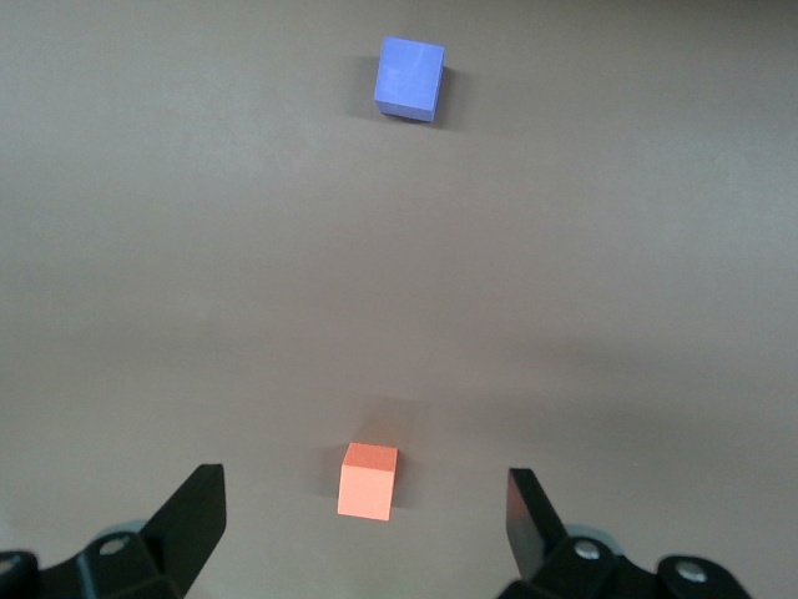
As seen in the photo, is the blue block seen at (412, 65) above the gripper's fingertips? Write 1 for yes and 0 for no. 1.
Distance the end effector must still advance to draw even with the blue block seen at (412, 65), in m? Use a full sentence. Depth-wise, along the approach, the blue block seen at (412, 65) lies in front of the fingers by 0.332 metres.
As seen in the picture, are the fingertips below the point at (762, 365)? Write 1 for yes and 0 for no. 1.
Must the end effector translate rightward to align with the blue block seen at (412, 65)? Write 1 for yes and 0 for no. 1
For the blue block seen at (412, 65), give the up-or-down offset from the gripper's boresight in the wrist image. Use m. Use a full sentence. The TCP, moving up or down in the tool frame to center on the blue block seen at (412, 65), needs to go 0.251 metres up.
